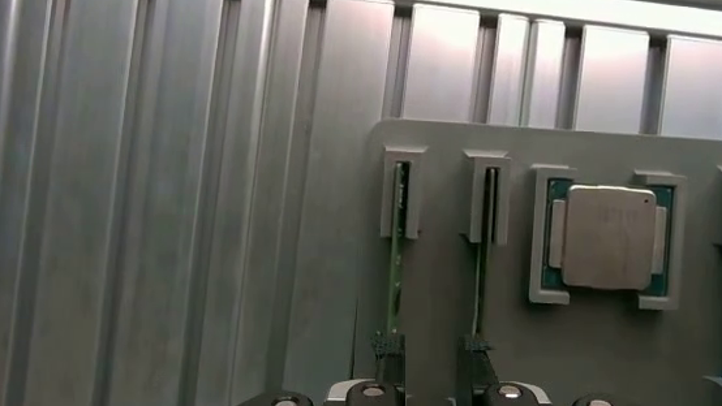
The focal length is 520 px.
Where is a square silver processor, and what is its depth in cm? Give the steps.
Location: (610, 220)
Endpoints: (605, 288), (612, 186)
Size in the image = sqrt((612 - 605)**2 + (288 - 186)**2) = 102 px
Actual size ~ 4.3 cm
Depth = focal length * actual size / size in the image = 520 * 4.3 / 102 = 21.9 cm
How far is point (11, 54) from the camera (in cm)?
23.6
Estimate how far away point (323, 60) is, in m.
0.235
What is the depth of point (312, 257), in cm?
23.3
